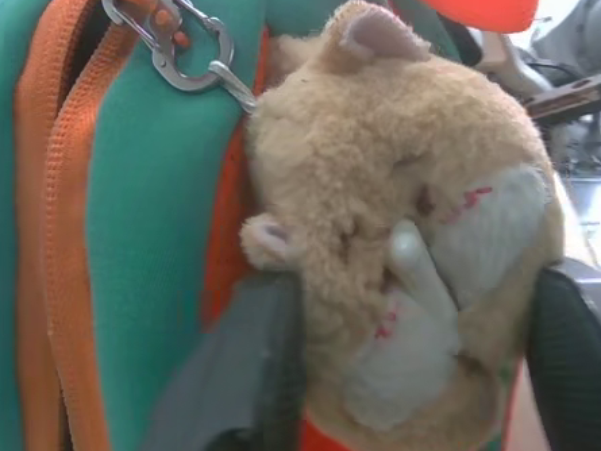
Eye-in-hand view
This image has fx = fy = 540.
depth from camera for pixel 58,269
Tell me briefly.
Roughly 0.096 m from the viewpoint.
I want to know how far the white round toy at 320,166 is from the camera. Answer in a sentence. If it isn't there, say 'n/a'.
n/a
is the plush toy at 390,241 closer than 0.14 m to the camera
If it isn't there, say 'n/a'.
yes
